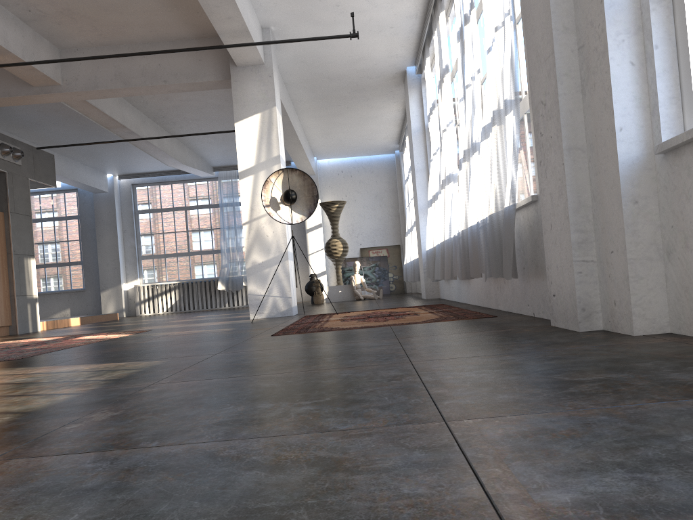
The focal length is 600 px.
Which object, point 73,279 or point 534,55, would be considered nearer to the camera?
point 534,55

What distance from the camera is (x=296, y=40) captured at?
724 centimetres

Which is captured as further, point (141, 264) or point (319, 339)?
point (141, 264)

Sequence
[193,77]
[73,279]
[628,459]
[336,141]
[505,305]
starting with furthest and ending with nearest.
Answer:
[73,279], [336,141], [193,77], [505,305], [628,459]

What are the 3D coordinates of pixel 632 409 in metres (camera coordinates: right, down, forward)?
(0.61, 0.32, 1.41)

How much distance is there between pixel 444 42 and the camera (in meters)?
7.41

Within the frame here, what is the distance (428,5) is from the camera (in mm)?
7977

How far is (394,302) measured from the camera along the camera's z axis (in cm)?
978

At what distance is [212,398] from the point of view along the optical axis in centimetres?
206

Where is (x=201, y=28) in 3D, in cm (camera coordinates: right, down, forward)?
(-231, -330, 809)

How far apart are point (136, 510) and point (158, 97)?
426 inches

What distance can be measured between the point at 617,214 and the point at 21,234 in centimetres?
1032

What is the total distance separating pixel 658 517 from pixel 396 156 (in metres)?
16.4

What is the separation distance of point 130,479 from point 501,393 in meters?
1.01

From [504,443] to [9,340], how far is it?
8495mm

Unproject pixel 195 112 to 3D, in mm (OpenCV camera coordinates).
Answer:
(-3449, -3138, 11682)

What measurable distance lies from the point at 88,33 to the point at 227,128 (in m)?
5.14

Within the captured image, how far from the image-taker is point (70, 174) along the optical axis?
1447 centimetres

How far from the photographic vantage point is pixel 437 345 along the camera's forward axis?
3088mm

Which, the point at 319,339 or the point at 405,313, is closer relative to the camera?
the point at 319,339

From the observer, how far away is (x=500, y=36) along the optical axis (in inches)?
181

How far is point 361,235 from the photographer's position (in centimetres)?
1712

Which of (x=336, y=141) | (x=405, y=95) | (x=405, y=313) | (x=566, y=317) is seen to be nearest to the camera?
(x=566, y=317)
